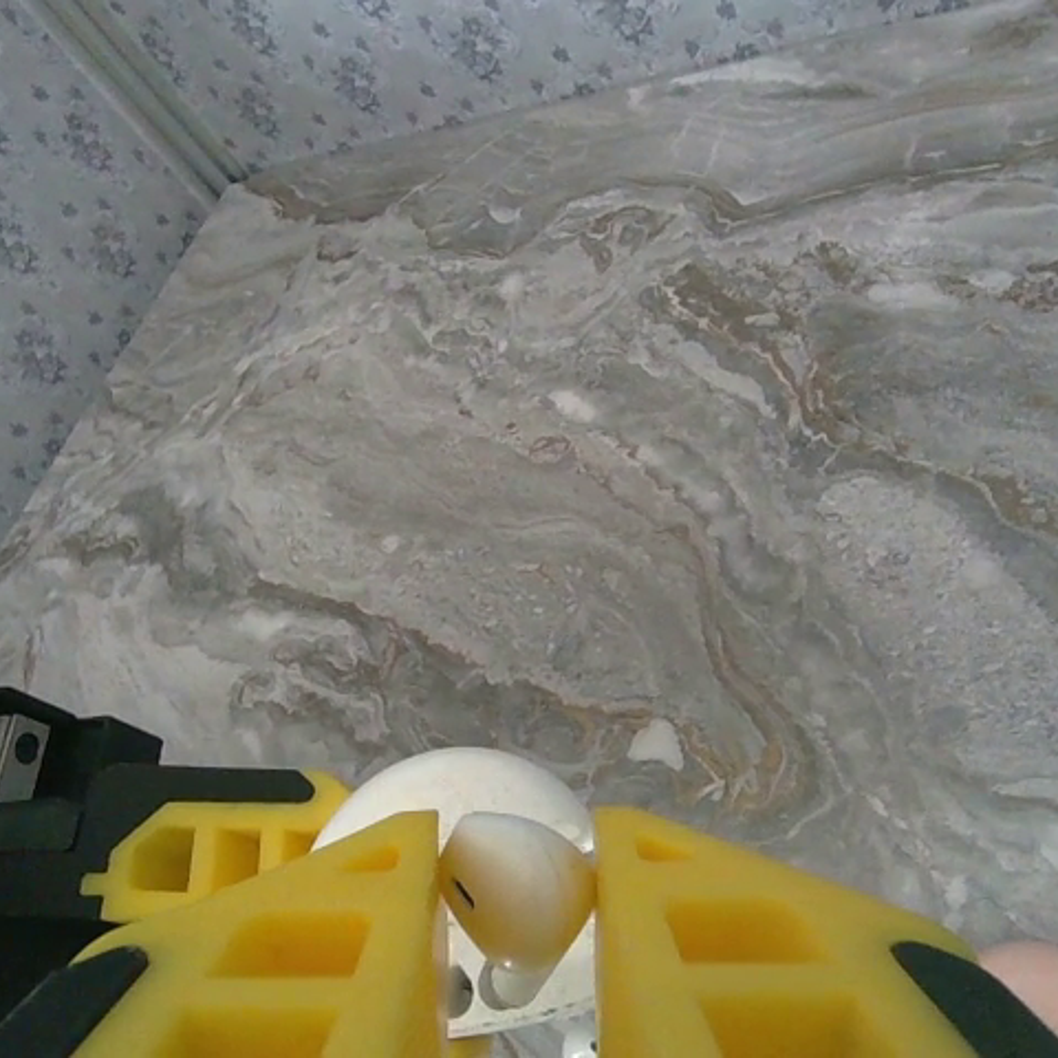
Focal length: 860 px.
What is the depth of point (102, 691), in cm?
48.1
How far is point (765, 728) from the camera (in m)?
0.30
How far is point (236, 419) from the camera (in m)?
0.56
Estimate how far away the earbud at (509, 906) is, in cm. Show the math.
Real size: about 1.4 cm
Endpoints: (442, 862), (569, 946)
Apparent size = sqrt((569 - 442)^2 + (946 - 862)^2) = 152 px
Depth = focal length * real size / apparent size = 860 * 1.4 / 152 = 7.9 cm
